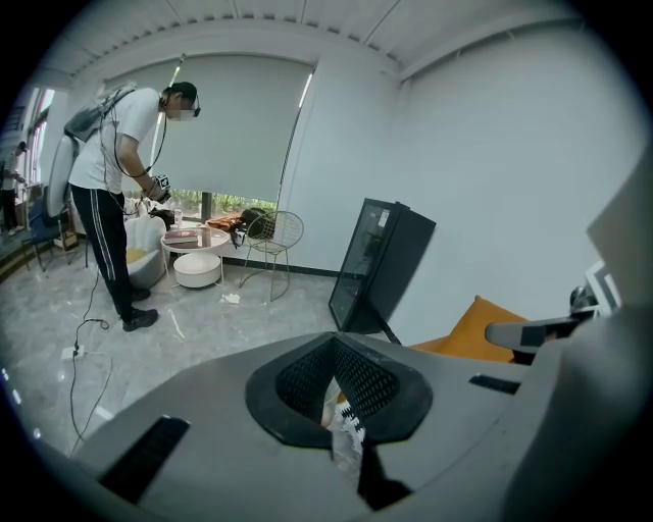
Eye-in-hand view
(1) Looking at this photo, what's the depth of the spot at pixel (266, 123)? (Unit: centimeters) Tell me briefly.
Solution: That's 119.7 cm.
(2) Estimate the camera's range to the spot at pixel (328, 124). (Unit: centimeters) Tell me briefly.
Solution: 126.3 cm or so.
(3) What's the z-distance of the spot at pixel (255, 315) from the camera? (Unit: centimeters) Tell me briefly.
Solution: 110.2 cm or so.
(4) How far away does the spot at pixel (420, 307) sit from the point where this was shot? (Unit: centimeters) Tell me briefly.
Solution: 98.3 cm, roughly.
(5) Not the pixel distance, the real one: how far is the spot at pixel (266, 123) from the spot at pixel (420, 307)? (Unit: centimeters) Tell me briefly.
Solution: 217.5 cm or so.
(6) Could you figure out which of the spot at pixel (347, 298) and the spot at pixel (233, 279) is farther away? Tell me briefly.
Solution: The spot at pixel (233, 279) is more distant.
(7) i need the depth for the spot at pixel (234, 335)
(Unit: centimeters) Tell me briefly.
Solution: It's about 87.8 cm away.
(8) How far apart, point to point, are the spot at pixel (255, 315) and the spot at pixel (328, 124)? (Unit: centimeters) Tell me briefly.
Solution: 190.9 cm or so.
